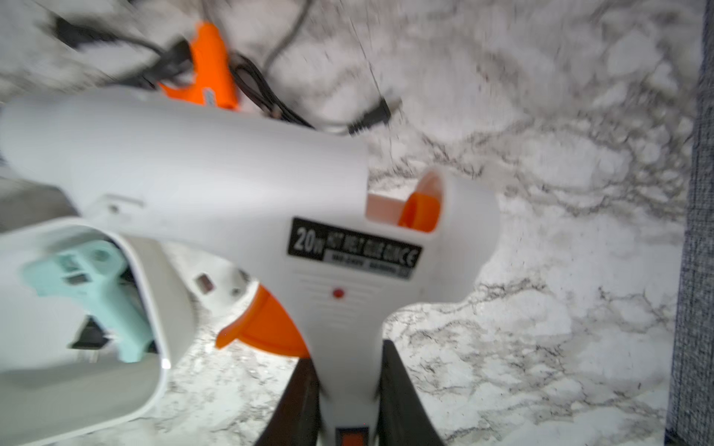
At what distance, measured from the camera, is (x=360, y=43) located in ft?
0.839

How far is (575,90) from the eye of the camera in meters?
0.267

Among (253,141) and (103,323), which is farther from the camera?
(103,323)

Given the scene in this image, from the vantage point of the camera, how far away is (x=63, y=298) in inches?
10.11

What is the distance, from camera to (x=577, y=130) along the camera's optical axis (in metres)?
0.270

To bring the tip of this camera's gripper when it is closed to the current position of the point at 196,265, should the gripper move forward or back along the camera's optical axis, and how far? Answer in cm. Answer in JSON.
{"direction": "forward", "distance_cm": 13.2}

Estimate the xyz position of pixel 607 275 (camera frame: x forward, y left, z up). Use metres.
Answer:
(0.282, -0.293, -0.063)

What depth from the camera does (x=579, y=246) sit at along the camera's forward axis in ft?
0.912

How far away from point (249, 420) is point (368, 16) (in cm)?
42.5

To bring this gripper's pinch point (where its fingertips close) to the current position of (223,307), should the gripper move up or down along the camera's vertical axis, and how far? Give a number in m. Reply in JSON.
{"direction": "down", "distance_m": 0.028}

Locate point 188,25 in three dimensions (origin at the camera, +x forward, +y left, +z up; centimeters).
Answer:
(25.1, 16.0, 18.0)

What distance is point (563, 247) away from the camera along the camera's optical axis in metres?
0.277

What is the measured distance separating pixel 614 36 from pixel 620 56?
0.79 inches

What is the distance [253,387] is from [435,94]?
0.356 meters

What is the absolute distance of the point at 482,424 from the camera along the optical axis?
0.287 m

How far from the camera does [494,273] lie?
276 mm

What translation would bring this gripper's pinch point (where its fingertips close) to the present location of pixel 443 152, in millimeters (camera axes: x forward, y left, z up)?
(171, -100, 114)

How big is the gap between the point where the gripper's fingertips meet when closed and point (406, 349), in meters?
0.212

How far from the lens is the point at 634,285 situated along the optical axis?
0.284 m

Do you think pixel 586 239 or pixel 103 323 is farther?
pixel 586 239

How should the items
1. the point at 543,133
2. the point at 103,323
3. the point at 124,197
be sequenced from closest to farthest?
the point at 124,197 → the point at 103,323 → the point at 543,133

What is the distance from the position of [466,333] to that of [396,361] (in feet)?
0.793

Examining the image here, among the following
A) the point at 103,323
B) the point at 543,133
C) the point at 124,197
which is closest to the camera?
the point at 124,197

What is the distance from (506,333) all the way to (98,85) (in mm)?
496

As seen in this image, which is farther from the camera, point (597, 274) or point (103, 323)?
point (597, 274)

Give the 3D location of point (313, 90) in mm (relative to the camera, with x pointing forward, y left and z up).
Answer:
(258, 36, 121)

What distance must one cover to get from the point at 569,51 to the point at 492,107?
0.099 m
